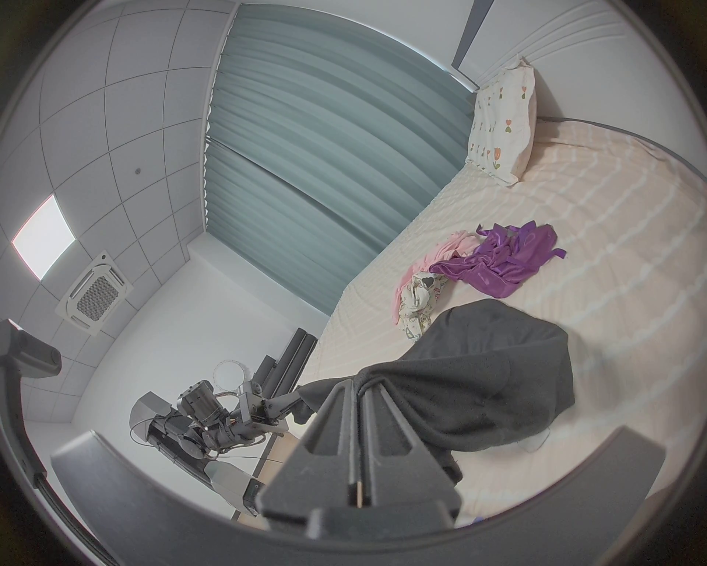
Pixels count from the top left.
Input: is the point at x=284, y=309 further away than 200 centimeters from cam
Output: yes
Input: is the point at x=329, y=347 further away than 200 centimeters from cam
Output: no
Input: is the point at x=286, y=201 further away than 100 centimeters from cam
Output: yes
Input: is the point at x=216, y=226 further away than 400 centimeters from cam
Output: no
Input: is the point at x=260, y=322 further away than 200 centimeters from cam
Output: yes
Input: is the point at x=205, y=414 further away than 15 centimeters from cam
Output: yes
